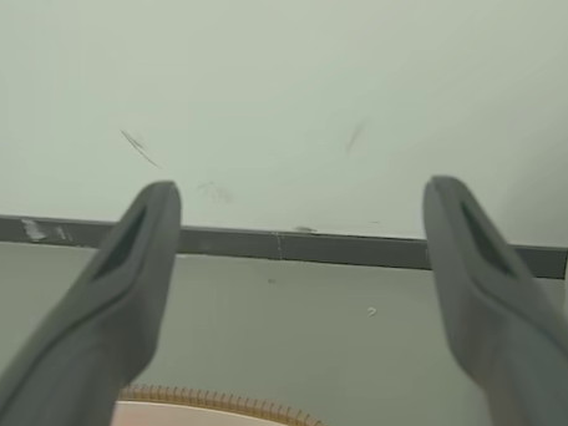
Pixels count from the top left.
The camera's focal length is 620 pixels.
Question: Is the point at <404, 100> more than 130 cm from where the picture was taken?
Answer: no

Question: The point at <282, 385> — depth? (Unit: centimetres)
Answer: The point at <282, 385> sits about 63.0 cm away.

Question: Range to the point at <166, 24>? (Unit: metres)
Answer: 0.575 m from the camera.

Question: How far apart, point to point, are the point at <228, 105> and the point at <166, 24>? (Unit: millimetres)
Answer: About 101 mm.

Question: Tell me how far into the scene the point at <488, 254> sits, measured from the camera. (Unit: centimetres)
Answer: Roughly 9.2 cm from the viewpoint.

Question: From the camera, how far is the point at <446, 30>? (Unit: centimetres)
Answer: 51.7 cm.

